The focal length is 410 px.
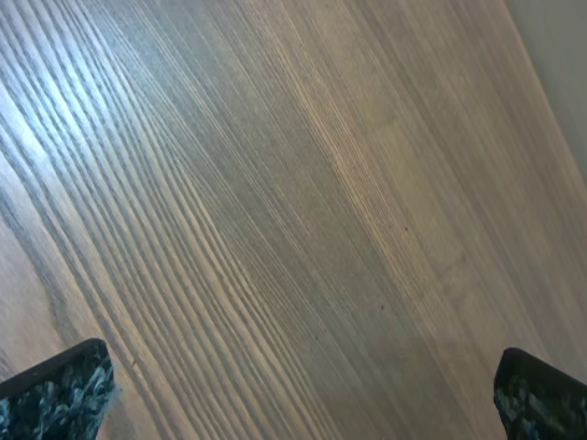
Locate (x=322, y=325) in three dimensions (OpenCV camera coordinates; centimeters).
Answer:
(2.5, 8.8, 33.7)

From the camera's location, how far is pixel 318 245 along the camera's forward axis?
1.133 feet

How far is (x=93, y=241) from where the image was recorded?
0.885ft

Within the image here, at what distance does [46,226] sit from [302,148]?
0.199m

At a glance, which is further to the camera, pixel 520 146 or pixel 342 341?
pixel 520 146

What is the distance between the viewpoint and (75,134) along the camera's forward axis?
273mm

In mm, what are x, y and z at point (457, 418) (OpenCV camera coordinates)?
(163, 197, 391)

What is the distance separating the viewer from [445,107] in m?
0.441

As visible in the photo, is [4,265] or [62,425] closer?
[62,425]

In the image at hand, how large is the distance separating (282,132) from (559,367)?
439 millimetres

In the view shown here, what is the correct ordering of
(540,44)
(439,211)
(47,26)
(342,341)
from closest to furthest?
(47,26)
(342,341)
(439,211)
(540,44)

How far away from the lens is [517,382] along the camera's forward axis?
3.33 inches

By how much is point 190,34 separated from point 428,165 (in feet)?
0.846

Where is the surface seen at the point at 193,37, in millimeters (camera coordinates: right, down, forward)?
(-78, -143, 319)

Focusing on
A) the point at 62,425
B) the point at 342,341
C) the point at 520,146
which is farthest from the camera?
the point at 520,146

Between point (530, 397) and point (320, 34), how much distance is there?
14.30 inches

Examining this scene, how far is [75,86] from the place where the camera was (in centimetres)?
27.6

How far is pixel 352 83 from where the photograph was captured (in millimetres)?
385

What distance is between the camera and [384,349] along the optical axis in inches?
14.26

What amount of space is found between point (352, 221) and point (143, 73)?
0.206 m

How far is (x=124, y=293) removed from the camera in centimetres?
27.4

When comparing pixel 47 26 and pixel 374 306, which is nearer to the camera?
pixel 47 26

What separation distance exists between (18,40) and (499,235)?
0.475 metres
